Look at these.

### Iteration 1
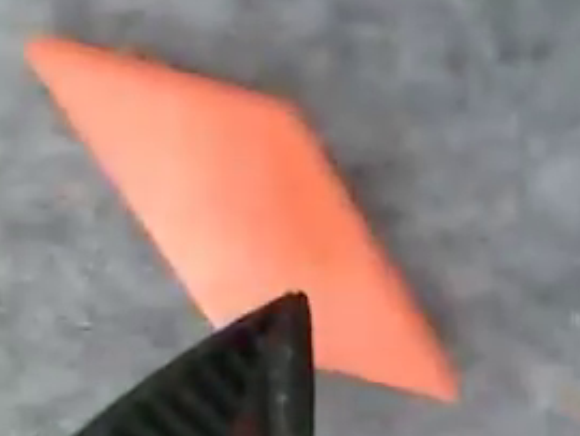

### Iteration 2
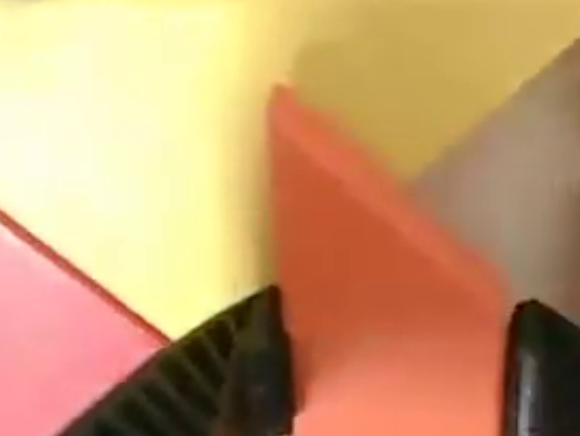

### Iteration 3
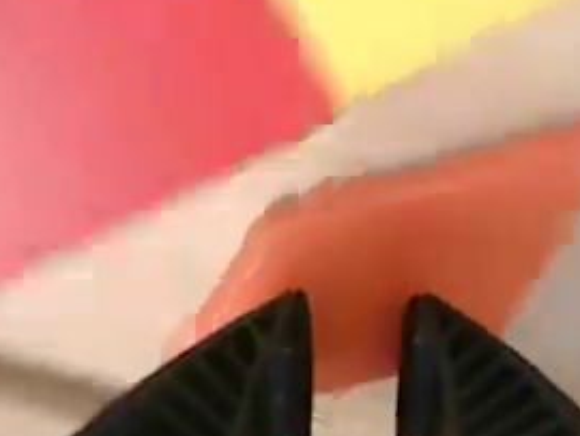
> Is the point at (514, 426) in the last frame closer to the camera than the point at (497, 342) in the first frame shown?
Yes.
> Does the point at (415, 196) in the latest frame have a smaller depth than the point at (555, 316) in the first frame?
Yes.
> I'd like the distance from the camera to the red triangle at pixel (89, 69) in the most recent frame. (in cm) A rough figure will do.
13cm.
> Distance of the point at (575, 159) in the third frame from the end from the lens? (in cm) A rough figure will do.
14cm.
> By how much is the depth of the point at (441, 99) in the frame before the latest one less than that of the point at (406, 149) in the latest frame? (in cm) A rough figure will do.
2cm.
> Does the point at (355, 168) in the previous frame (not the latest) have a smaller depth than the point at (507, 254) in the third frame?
Yes.
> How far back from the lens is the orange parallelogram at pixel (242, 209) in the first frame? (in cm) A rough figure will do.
14cm.
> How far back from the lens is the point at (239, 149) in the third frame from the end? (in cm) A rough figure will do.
14cm.
